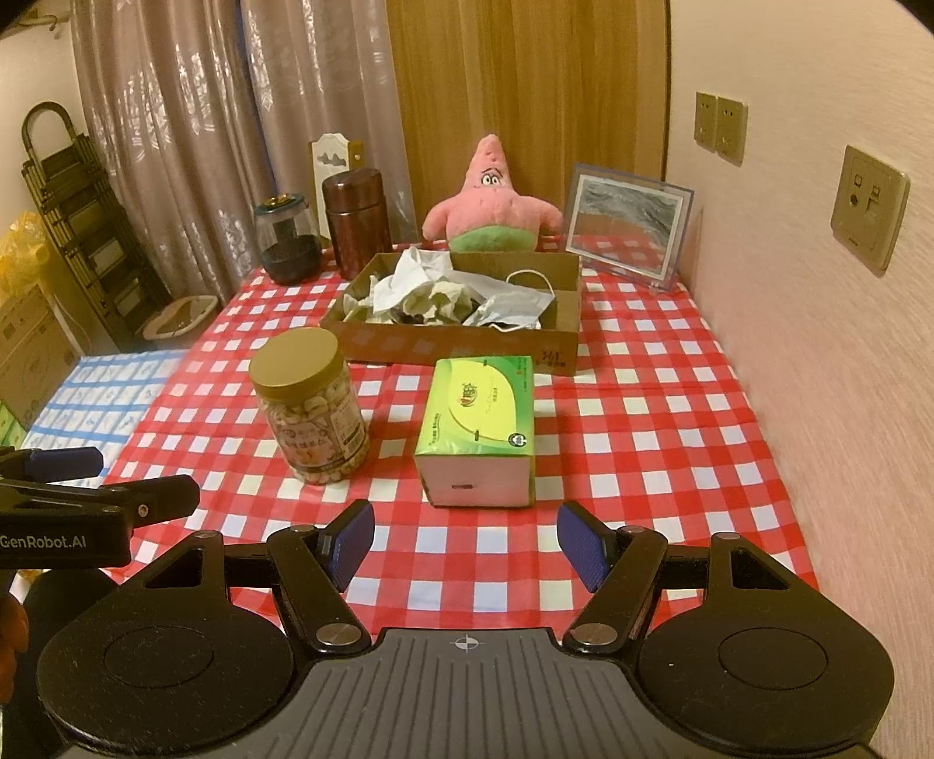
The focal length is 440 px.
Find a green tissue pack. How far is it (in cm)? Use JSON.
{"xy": [479, 425], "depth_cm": 36.6}
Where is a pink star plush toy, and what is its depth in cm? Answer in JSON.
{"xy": [492, 199], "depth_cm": 67.1}
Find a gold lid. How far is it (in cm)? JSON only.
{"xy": [296, 360], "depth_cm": 38.6}
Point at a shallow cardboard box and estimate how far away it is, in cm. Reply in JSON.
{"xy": [566, 345], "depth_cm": 49.9}
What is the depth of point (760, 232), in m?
0.41
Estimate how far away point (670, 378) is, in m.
0.51
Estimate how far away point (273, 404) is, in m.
0.38
